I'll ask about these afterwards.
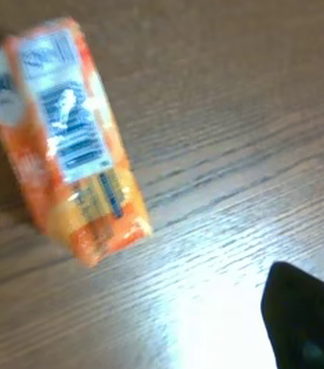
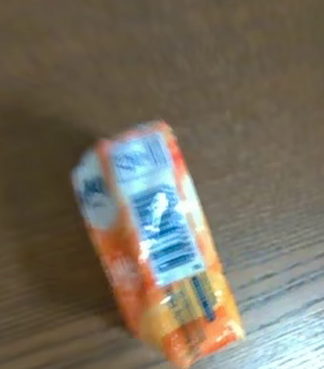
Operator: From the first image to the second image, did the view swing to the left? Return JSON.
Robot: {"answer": "yes"}
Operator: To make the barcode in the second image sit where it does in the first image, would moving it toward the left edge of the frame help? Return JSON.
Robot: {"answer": "yes"}
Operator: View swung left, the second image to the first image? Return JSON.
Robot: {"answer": "no"}
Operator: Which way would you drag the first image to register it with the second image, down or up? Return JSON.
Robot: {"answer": "down"}
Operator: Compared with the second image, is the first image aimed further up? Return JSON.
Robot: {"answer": "no"}
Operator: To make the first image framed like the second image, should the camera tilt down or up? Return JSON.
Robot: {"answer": "up"}
